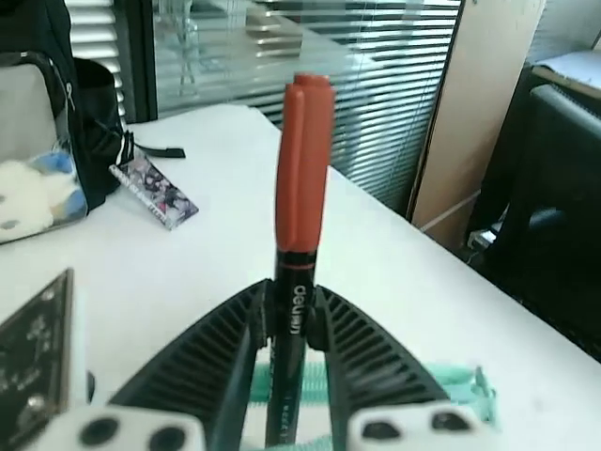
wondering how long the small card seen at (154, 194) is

~90 mm

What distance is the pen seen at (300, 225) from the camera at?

~121 mm

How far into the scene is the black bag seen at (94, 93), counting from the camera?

~418 mm

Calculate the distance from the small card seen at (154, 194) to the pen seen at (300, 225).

~391 mm

